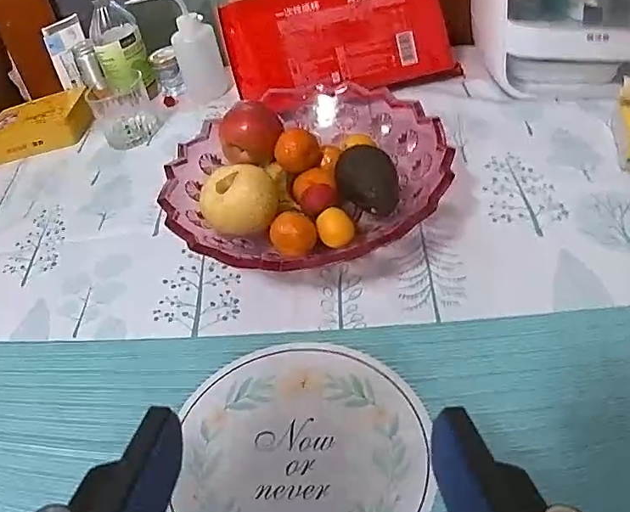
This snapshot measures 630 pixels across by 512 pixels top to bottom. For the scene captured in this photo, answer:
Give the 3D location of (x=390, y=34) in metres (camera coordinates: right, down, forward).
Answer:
(0.095, -0.280, 0.609)

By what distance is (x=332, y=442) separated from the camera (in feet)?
1.179

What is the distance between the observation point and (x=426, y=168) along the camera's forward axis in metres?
0.475

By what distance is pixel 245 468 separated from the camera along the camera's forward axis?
0.354 m

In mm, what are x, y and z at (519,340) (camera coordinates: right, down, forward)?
(165, 67, 393)

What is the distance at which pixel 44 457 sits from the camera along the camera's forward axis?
14.73 inches

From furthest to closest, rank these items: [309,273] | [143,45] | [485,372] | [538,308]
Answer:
[143,45], [309,273], [538,308], [485,372]

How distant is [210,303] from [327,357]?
0.124 meters

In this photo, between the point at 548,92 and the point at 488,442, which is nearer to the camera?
the point at 488,442

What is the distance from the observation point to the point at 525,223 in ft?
1.563

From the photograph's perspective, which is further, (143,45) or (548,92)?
(143,45)

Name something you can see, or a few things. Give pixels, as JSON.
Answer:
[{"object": "pink glass fruit bowl", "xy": [424, 155]}]

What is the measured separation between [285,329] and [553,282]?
0.240 metres

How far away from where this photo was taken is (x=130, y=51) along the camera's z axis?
688mm

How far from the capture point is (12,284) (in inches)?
20.66

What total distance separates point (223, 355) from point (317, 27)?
40.5 cm

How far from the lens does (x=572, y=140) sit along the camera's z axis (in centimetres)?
55.4

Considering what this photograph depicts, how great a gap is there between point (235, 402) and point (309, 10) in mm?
455
